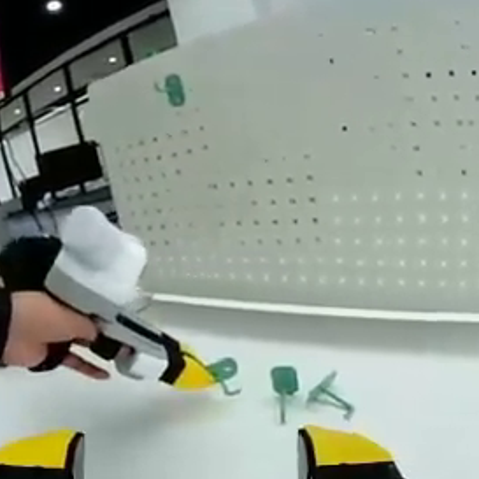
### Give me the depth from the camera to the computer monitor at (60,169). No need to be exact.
283 centimeters

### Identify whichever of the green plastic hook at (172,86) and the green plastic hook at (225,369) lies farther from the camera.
The green plastic hook at (172,86)

